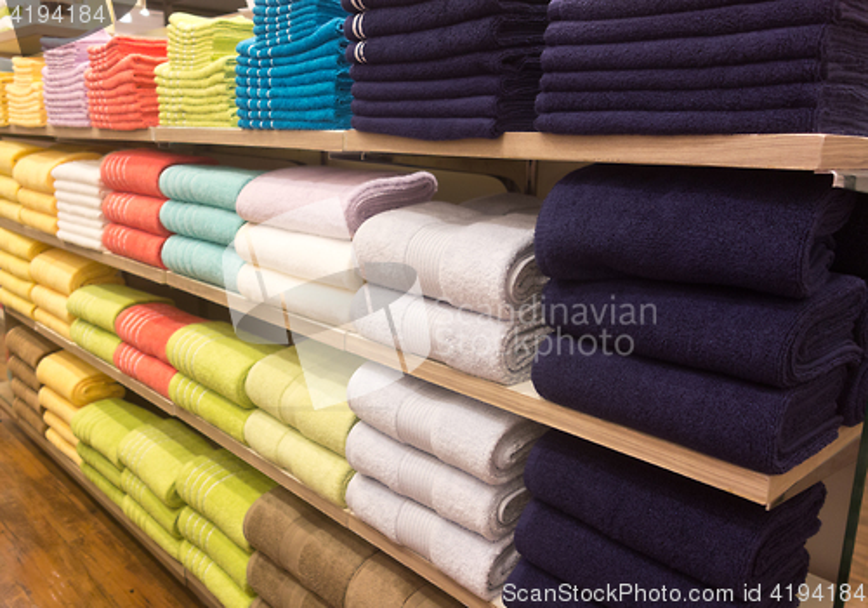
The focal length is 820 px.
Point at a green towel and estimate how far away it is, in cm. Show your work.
Position in the image: (217, 358)
Edge pixels: (169, 339), (249, 370)
Size in pixels = √((249 − 169)² + (370 − 339)²) = 86 px
Physical size ≈ 18.7 cm
Depth = focal length × physical size ÷ size in pixels = 820 × 18.7 ÷ 86 = 178.3 cm
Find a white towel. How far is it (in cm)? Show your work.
Position in the image: (443, 422)
Edge pixels: (349, 384), (526, 457)
Size in pixels = √((526 − 349)² + (457 − 384)²) = 191 px
Physical size ≈ 29.4 cm
Depth = focal length × physical size ÷ size in pixels = 820 × 29.4 ÷ 191 = 126.2 cm
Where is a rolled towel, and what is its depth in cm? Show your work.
Position in the image: (693, 228)
Edge pixels: (540, 224), (839, 228)
Size in pixels = √((839 − 540)² + (228 − 224)²) = 299 px
Physical size ≈ 34.6 cm
Depth = focal length × physical size ÷ size in pixels = 820 × 34.6 ÷ 299 = 94.9 cm
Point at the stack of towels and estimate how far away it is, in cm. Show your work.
Position in the image: (440, 475)
Edge pixels: (361, 367), (509, 572)
Size in pixels = √((509 − 361)² + (572 − 367)²) = 253 px
Physical size ≈ 39.2 cm
Depth = focal length × physical size ÷ size in pixels = 820 × 39.2 ÷ 253 = 127.1 cm
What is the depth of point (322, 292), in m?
1.439
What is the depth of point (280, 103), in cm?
141.9
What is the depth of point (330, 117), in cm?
135.8
